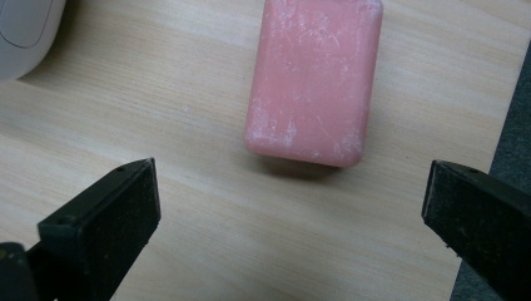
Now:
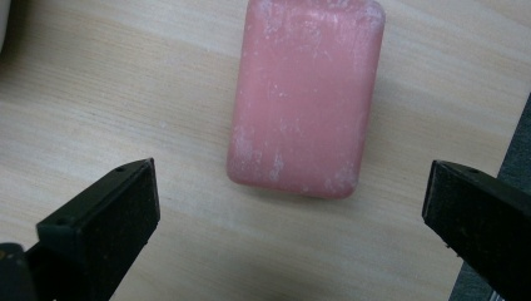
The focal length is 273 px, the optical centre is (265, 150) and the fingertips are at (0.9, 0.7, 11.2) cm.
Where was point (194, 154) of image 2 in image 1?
[213, 135]
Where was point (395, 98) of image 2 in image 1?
[395, 84]
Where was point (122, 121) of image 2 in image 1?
[148, 105]
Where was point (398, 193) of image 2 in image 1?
[402, 171]
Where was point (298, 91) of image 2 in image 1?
[309, 66]
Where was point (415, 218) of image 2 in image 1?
[419, 196]
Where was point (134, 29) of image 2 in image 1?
[165, 27]
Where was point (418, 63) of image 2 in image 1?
[415, 53]
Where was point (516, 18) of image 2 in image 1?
[499, 15]
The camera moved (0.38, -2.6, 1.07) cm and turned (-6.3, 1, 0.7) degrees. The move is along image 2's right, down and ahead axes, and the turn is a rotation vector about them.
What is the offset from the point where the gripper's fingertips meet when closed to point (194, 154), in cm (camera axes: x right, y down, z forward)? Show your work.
In image 1: (213, 135)
Lens distortion: small
Without the rotation = (213, 135) rotated by (6.3, -1, -0.7) degrees = (207, 105)
Parallax in y = 105 - 154 = -49 px
Pixels from centre = 105 - 150 = -45 px
Depth = (focal length * move down - pixels from centre * move ahead) / parallax = (273 * (-2.6) - (-45) * 1.07) / (-49) = (-709.8 - (-48.15)) / (-49) = -661.65 / (-49) = 13.5 cm
Right of the camera = (x - centre x) * depth / focal length = (194 - 265) * 13.5 / 273 = -3.5 cm
Down from the camera = (y - centre y) * depth / focal length = (154 - 150) * 13.5 / 273 = 0.2 cm
Offset = (right, down, depth) - fingertips = (-3.5, 0.2, 13.5) - (0.9, 0.7, 11.2) = (-4.4, -0.5, 2.3) cm
Would closing now pinch that exact spot? no
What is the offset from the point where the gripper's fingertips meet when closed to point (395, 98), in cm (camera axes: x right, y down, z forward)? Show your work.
In image 1: (395, 84)
Lens distortion: small
Without the rotation = (395, 84) rotated by (6.3, -1, -0.7) degrees = (392, 50)
Parallax in y = 50 - 98 = -48 px
Pixels from centre = 50 - 150 = -100 px
Depth = (focal length * move down - pixels from centre * move ahead) / parallax = (273 * (-2.6) - (-100) * 1.07) / (-48) = (-709.8 - (-107)) / (-48) = -602.8 / (-48) = 12.6 cm
Right of the camera = (x - centre x) * depth / focal length = (395 - 265) * 12.6 / 273 = 6.0 cm
Down from the camera = (y - centre y) * depth / focal length = (98 - 150) * 12.6 / 273 = -2.4 cm
Offset = (right, down, depth) - fingertips = (6.0, -2.4, 12.6) - (0.9, 0.7, 11.2) = (5.1, -3.1, 1.4) cm
Would closing now pinch that exact spot? no
